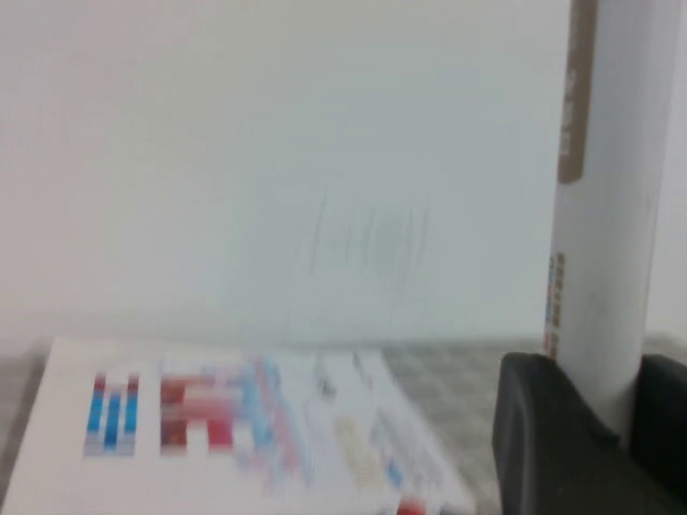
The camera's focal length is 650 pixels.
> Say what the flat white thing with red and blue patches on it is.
It looks like a printed sheet or board with colourful graphics.
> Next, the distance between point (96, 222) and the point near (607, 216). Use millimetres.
508 mm
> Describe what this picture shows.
A blurry close view shows a pale cylindrical object with brown markings by a black part at the right, in front of a white sheet with colourful printed shapes on a grey surface, with a plain pale background behind.
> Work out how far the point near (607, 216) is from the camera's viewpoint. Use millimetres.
Maybe 102 mm.
